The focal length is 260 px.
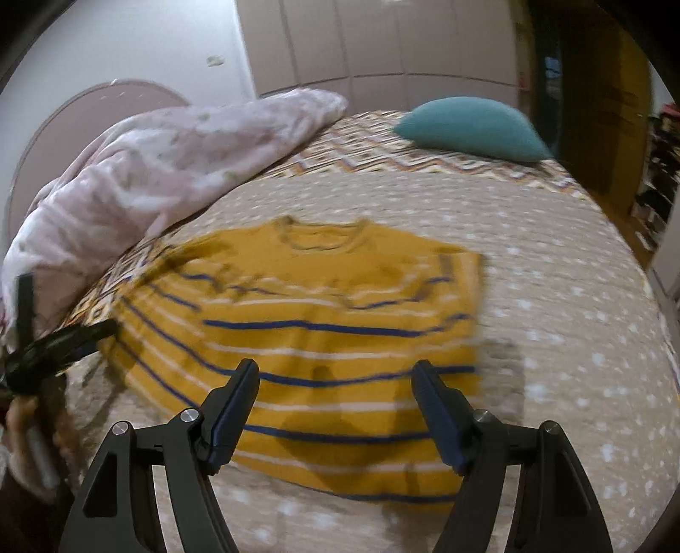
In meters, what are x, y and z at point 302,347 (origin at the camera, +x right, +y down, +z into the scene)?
(-0.023, 0.040, 0.184)

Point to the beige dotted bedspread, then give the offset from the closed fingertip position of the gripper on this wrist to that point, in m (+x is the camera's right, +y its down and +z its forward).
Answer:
(552, 297), offset (0.255, -0.030, 0.100)

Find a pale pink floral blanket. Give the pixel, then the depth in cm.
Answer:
(169,166), 45.6 cm

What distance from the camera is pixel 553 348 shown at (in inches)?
7.44

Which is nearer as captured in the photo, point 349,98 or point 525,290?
point 525,290

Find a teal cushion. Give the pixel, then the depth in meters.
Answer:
(472,127), 0.490 meters

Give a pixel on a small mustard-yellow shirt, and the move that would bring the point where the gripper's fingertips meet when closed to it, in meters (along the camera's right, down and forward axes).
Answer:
[314, 314], offset (-0.017, -0.019, 0.071)

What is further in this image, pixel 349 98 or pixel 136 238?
pixel 349 98

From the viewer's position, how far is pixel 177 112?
45.7cm

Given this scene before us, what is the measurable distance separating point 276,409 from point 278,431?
0.051ft

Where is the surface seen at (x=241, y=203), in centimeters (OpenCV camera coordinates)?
(-20.1, -18.9, 51.1)

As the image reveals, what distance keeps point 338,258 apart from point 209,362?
175 mm

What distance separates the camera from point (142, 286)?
0.946ft

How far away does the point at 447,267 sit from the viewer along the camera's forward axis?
253 millimetres

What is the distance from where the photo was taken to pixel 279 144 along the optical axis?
670 millimetres

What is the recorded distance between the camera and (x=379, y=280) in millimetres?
258

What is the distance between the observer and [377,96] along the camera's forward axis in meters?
1.58

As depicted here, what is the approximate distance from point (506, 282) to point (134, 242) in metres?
0.76

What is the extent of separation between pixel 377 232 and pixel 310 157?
50.4cm

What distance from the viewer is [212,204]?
544 mm

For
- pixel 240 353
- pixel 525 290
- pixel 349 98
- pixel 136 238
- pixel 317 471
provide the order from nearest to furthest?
pixel 317 471 → pixel 240 353 → pixel 525 290 → pixel 136 238 → pixel 349 98
